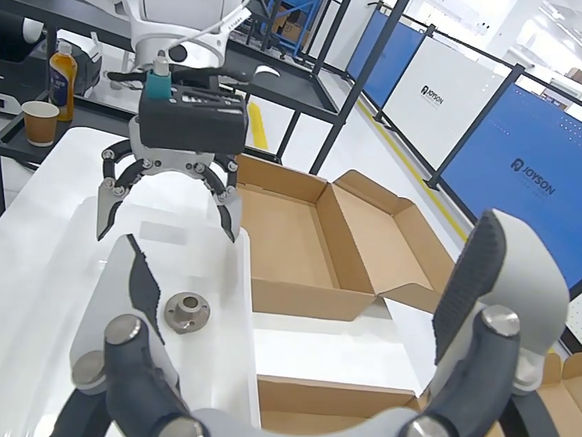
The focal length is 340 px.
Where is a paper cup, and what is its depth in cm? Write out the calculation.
Position in the image: (41, 121)
Edge pixels: (40, 101), (40, 146)
Apparent size = 146 - 101 = 45 px
True size ~ 10.0 cm
Distance = focal length * true size / apparent size = 340 * 10.0 / 45 = 75.6 cm
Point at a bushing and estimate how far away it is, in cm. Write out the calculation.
Position in the image: (185, 312)
Edge pixels: (171, 297), (202, 327)
Apparent size = sqrt((202 - 171)**2 + (327 - 297)**2) = 43 px
True size ~ 5.1 cm
Distance = focal length * true size / apparent size = 340 * 5.1 / 43 = 40.3 cm
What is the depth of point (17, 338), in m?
0.294
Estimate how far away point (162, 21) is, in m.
0.293
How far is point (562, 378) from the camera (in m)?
0.394
